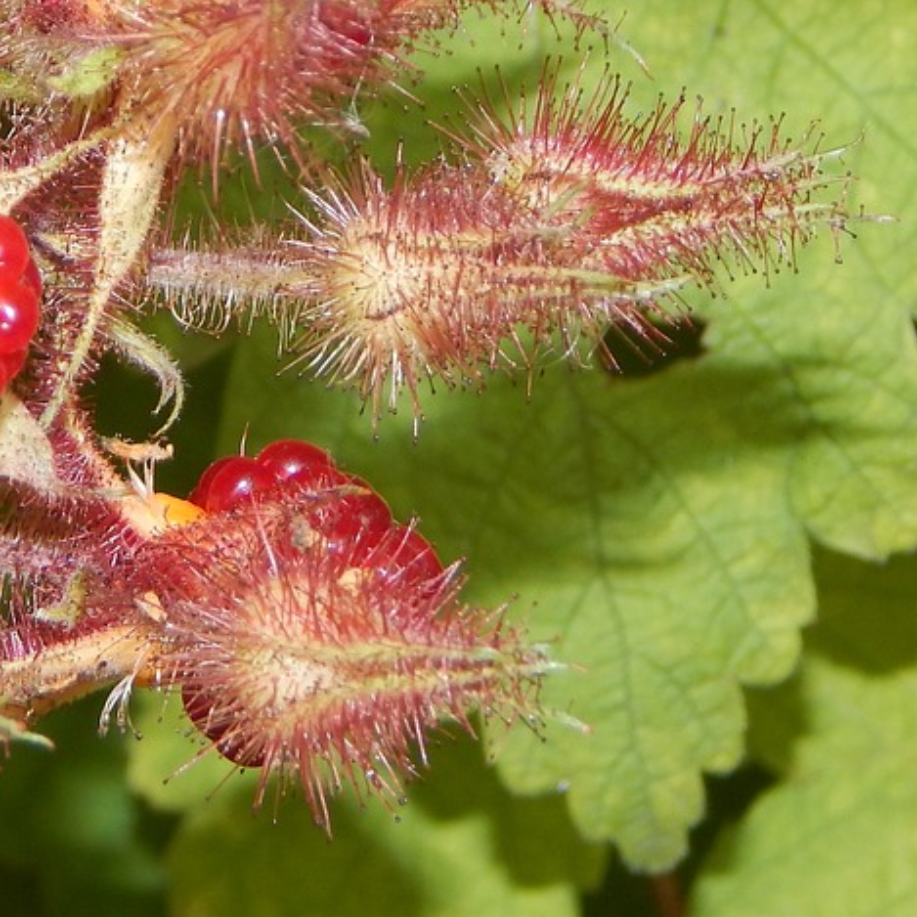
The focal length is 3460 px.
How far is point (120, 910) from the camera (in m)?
0.20
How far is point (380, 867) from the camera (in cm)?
17.7
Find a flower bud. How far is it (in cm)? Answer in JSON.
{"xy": [534, 243], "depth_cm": 12.1}
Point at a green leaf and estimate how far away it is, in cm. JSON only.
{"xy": [798, 364], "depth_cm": 15.9}
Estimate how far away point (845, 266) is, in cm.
15.7
